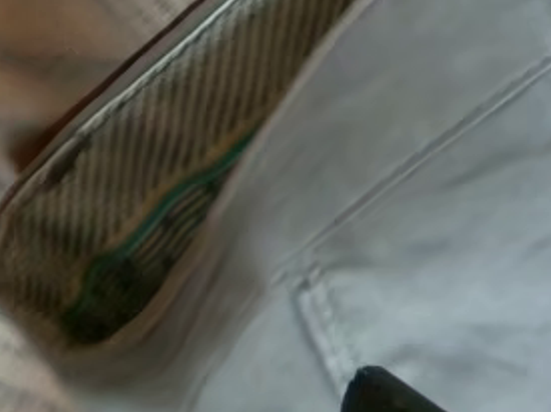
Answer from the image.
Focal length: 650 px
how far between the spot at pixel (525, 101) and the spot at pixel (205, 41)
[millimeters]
56 millimeters.
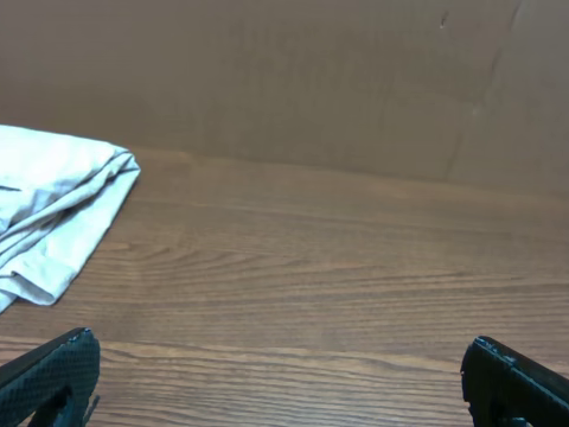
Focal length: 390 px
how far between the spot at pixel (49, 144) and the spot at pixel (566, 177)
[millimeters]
797 millimeters.
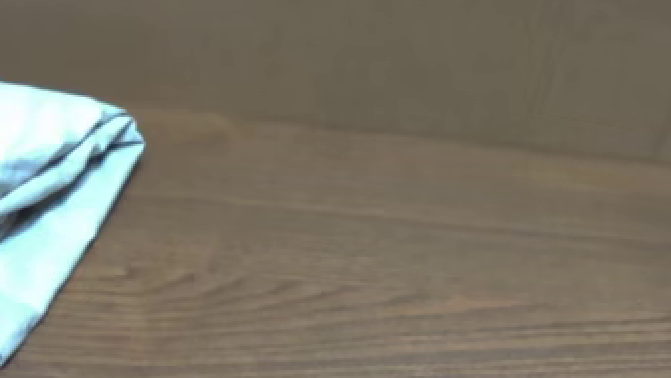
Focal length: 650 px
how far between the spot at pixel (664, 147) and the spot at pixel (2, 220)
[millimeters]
582 millimeters.
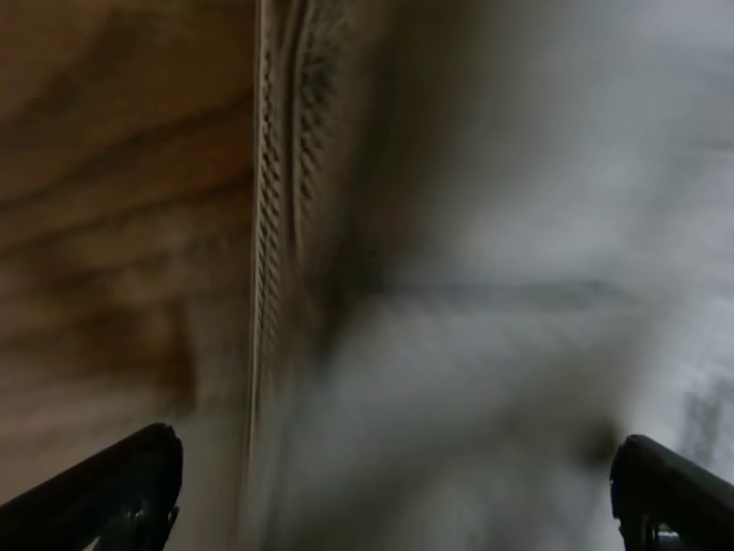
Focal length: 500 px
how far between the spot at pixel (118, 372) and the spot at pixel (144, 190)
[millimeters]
37 millimeters.
